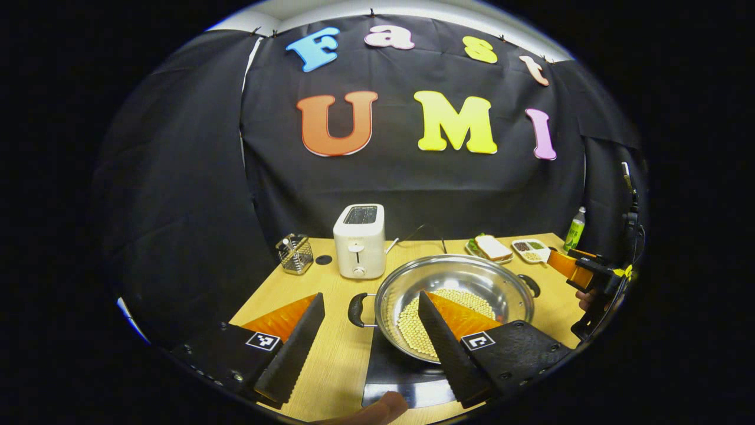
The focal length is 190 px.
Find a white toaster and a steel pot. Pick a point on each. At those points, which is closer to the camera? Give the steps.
White toaster: at (358, 239), depth: about 41.8 cm
Steel pot: at (472, 277), depth: about 32.2 cm
Compare the depths: 32.2 < 41.8
Closer to the camera: steel pot
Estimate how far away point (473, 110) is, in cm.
57.5
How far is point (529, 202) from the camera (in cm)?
66.4
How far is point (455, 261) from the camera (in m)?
0.333
